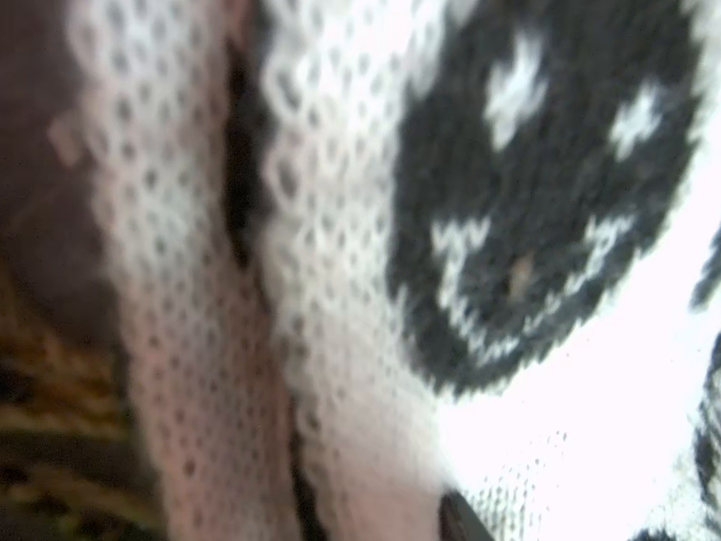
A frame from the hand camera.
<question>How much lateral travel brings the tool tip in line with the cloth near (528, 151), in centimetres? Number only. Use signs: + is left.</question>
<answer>-2.7</answer>
